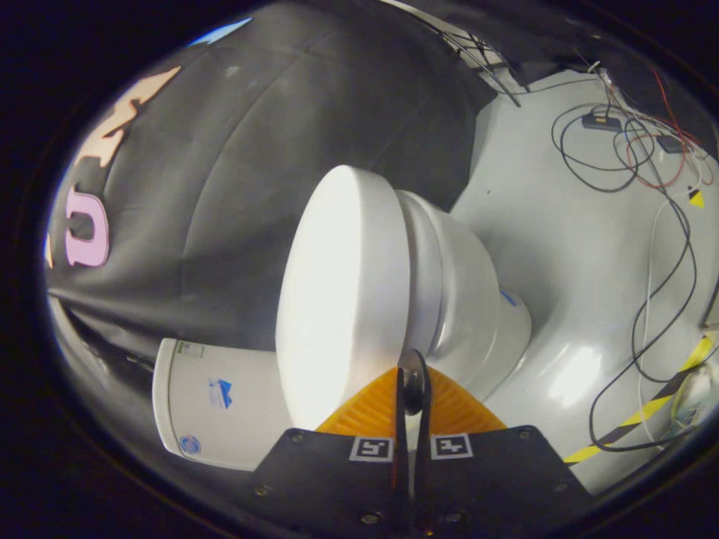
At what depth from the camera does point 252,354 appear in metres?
0.524

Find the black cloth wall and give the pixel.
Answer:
[225, 187]

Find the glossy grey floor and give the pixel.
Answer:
[562, 247]

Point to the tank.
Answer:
(222, 400)

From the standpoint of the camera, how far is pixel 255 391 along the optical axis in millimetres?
435

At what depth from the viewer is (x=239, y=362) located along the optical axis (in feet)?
1.594

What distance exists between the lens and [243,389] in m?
0.428

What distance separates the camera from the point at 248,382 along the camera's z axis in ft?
1.477

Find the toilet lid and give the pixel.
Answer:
(341, 291)

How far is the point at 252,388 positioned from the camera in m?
0.442

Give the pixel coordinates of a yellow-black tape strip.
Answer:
(648, 408)

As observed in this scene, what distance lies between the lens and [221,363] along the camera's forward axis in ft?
1.514

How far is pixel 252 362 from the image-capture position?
0.502m
